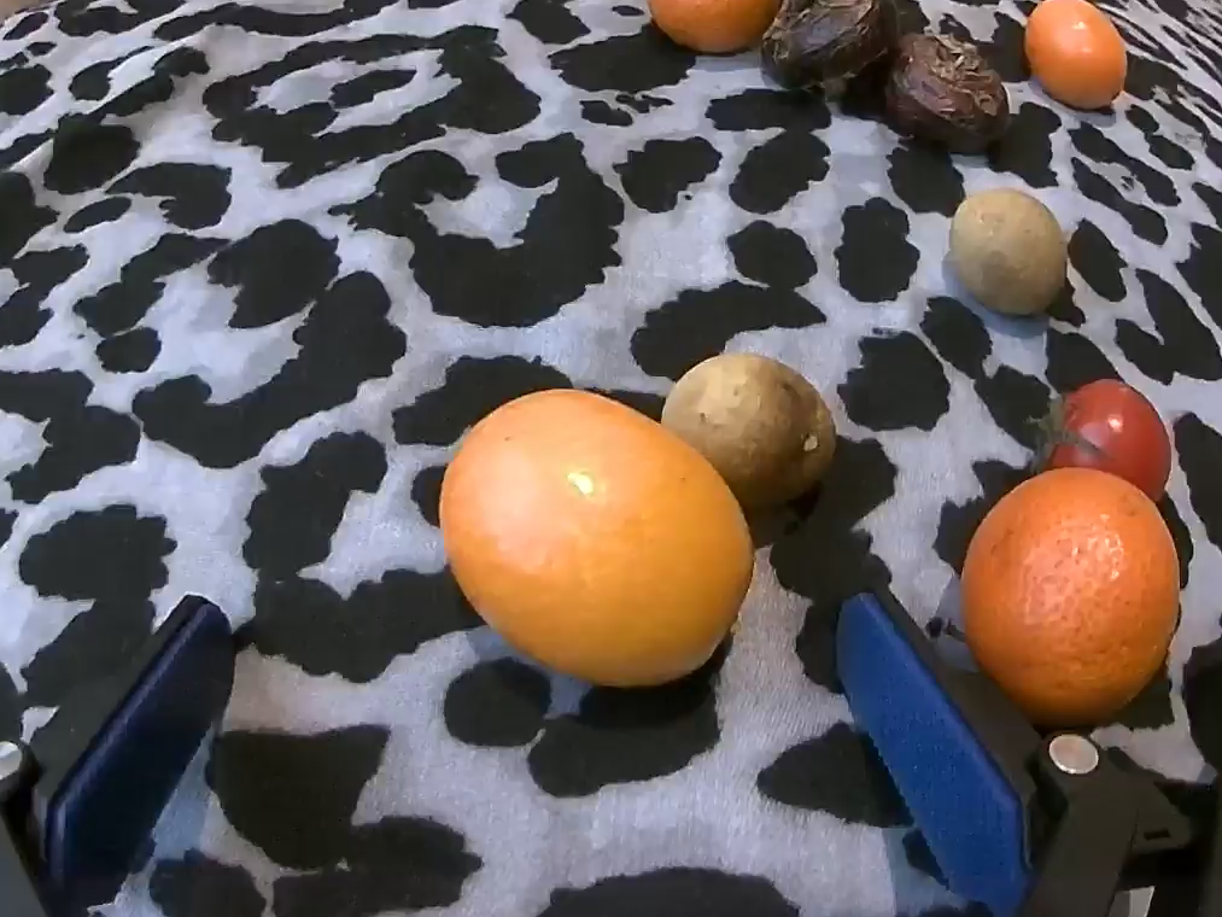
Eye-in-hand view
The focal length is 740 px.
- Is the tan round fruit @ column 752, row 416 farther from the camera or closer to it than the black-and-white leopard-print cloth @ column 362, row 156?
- Closer
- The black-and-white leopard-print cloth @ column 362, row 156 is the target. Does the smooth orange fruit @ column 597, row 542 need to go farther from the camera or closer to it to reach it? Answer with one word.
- Farther
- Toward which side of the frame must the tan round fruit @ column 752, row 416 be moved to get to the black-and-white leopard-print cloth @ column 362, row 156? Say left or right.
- Left
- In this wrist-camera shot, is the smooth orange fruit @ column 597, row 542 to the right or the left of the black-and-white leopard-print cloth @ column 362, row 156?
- Right
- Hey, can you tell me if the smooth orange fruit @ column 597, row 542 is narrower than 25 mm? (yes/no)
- No
